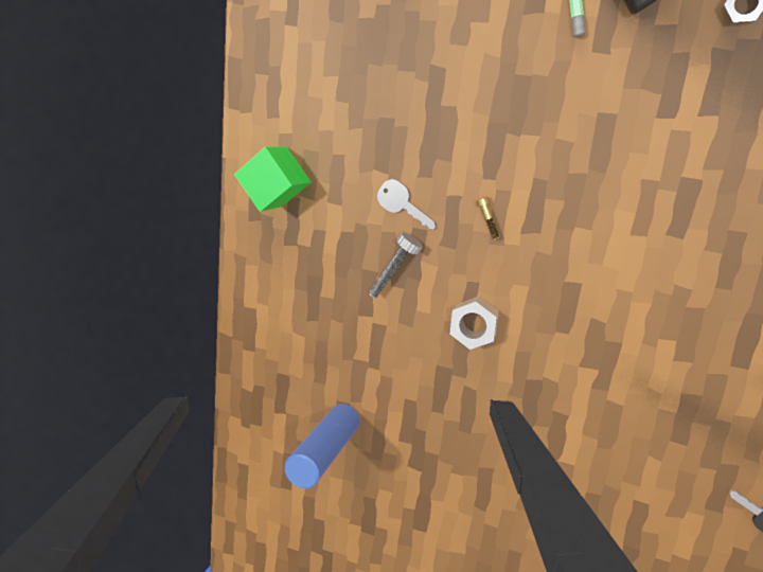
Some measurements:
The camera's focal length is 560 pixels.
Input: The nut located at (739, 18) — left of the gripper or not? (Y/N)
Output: N
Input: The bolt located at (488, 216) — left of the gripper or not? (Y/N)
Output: N
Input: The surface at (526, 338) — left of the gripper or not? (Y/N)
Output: N
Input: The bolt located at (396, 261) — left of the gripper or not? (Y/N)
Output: N
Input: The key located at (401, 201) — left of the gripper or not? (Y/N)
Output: N
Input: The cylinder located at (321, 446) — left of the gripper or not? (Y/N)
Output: Y
